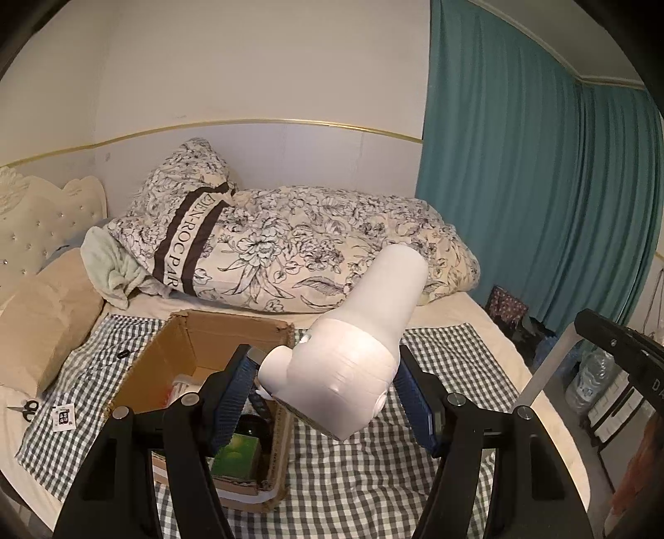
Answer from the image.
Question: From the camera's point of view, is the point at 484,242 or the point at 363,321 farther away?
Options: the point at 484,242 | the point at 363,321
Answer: the point at 484,242

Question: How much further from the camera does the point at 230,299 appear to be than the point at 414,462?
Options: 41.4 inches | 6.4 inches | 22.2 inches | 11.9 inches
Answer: 11.9 inches

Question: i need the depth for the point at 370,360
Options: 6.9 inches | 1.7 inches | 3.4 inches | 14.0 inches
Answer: 3.4 inches

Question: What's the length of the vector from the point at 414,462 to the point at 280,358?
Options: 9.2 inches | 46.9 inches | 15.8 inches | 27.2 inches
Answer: 15.8 inches

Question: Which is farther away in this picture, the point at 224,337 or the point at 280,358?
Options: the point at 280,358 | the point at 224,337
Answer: the point at 224,337

